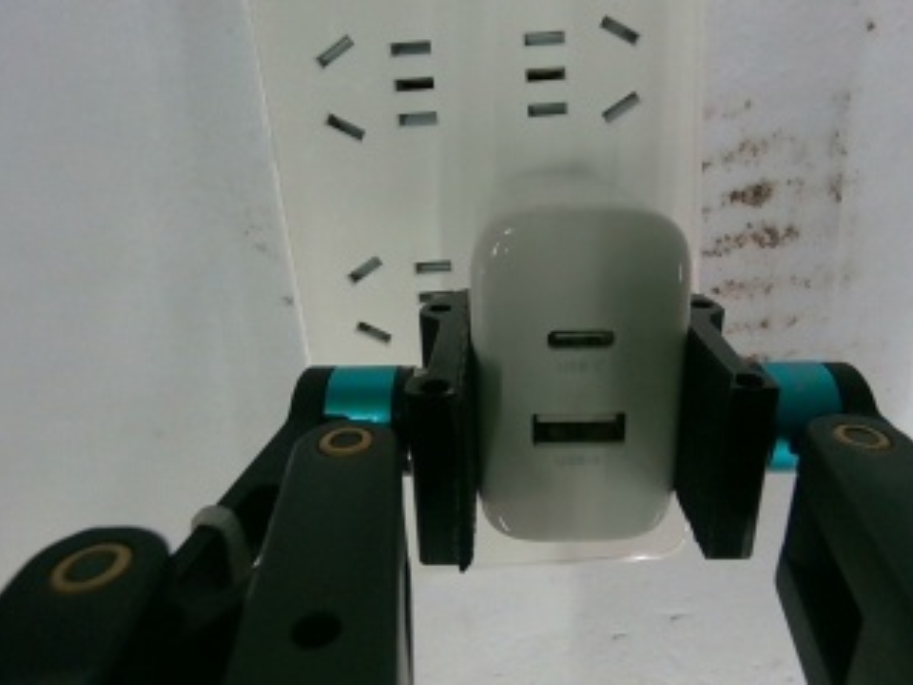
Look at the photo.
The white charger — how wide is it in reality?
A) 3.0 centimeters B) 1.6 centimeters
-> A)
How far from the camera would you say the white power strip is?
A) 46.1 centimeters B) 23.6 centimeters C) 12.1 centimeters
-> C)
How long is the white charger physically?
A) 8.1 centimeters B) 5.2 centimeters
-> B)
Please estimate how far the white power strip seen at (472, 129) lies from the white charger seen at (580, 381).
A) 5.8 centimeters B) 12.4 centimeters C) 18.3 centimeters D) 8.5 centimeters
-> A)
